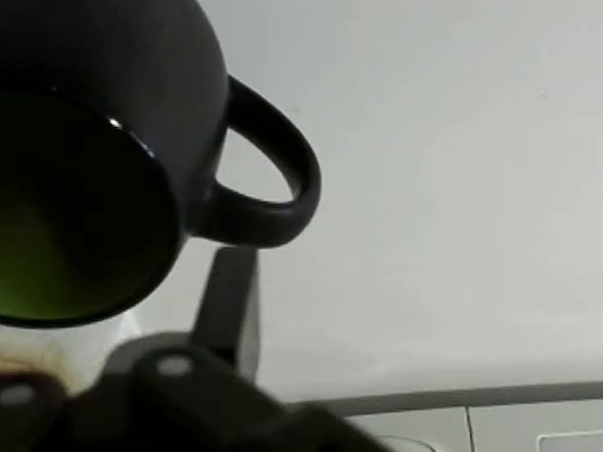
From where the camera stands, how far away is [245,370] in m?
0.134

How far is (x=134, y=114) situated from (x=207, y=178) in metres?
0.037

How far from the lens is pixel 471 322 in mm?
422

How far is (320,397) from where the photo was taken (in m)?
0.456

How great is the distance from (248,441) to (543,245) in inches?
12.46

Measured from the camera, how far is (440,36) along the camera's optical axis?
0.324 metres

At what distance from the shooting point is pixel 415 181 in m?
0.367

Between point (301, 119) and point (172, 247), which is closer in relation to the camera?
point (172, 247)

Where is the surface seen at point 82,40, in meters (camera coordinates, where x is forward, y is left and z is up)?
(0.233, 0.058, 0.049)

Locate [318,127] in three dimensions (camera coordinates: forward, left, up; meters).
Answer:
(0.351, -0.007, 0.039)

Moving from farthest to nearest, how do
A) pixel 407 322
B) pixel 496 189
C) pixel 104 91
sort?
pixel 407 322 > pixel 496 189 > pixel 104 91

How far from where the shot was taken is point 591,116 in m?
0.346

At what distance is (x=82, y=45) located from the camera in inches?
9.10

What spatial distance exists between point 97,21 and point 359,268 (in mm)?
193

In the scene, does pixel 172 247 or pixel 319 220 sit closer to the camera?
pixel 172 247

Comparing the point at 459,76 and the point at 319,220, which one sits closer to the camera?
the point at 459,76

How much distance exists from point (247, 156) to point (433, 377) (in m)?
0.163

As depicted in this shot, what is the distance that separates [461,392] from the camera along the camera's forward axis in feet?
1.490

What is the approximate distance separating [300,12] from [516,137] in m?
0.102

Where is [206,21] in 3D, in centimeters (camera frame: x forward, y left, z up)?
(29.5, 3.2, 6.9)

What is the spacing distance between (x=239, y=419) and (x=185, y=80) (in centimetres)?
17.1

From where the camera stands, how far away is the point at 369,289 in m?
0.408

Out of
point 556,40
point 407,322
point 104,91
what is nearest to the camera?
point 104,91
